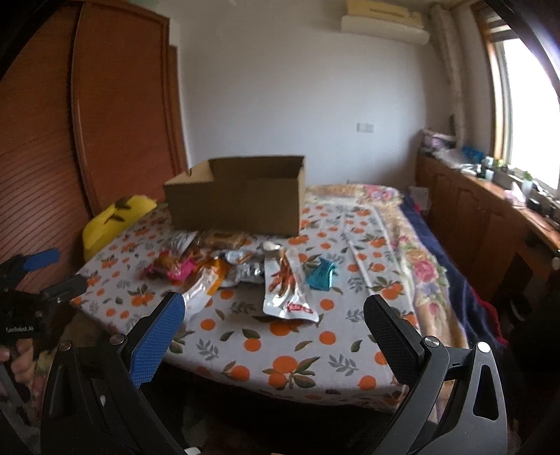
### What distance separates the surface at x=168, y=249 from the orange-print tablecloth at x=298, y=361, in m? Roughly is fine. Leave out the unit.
0.3

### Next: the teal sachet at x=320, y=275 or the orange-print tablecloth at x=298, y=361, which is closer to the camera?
orange-print tablecloth

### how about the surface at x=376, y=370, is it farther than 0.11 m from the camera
yes

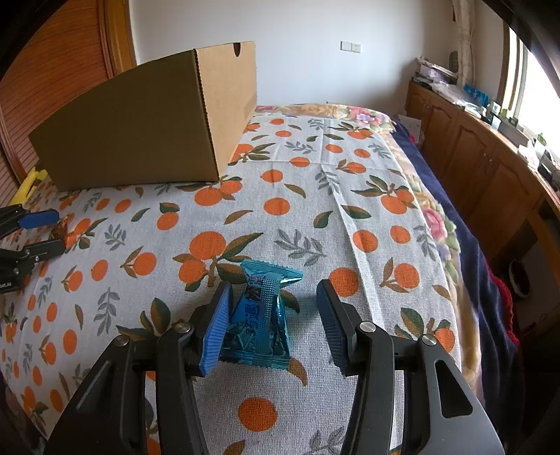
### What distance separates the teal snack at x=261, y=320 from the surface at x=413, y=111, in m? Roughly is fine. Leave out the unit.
2.1

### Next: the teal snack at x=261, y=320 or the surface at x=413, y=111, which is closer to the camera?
teal snack at x=261, y=320

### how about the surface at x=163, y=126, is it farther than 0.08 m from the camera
yes

